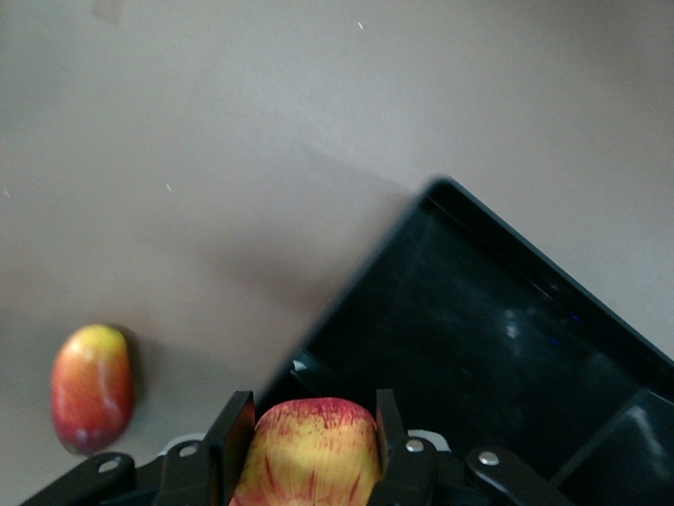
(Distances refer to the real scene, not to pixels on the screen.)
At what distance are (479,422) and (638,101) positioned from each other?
33.9cm

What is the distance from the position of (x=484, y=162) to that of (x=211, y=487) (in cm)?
36.2

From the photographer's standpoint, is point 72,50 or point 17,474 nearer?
point 72,50

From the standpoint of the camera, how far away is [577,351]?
1.310 feet

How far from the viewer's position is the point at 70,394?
1.167 ft

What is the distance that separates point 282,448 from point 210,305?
290 millimetres

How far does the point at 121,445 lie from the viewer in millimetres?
423

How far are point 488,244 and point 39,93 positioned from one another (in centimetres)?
42.9

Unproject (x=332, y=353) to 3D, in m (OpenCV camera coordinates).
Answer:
(-0.008, 0.095, 0.404)

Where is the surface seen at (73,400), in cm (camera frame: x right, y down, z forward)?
(-23.5, 12.5, 35.6)

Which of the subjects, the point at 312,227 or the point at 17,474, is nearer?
the point at 312,227

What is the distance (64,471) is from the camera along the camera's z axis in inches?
16.81

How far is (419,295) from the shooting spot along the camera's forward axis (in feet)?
1.299

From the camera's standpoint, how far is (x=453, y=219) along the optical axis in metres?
0.387

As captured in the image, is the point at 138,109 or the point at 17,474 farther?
the point at 17,474

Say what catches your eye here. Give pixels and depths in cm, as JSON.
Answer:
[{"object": "elongated red-yellow fruit", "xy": [93, 386], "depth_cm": 36.1}]

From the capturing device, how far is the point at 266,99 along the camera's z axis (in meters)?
0.366

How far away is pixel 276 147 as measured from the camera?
0.374 m
